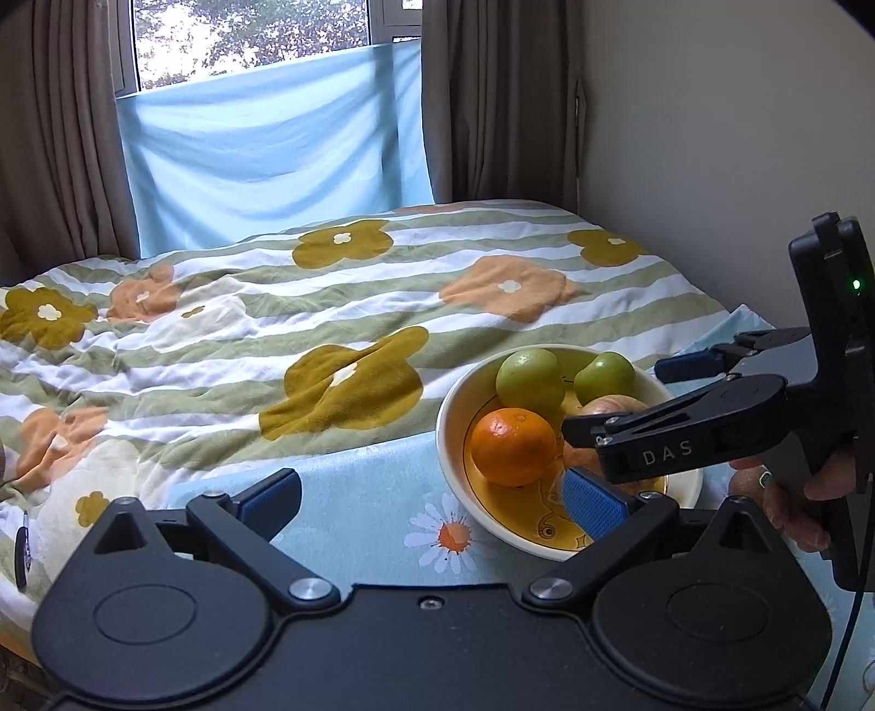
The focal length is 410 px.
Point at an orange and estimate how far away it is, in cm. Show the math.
Location: (512, 443)
Opposite edges: (470, 450), (556, 443)
Span in pixels = sqrt((556 - 470)^2 + (450 - 443)^2) = 86 px
Actual span: about 5.6 cm
Distance from the camera = focal length * actual span / span in pixels = 410 * 5.6 / 86 = 26.7 cm
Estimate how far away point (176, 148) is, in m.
1.04
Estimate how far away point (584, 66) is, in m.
1.02
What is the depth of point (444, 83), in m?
1.07
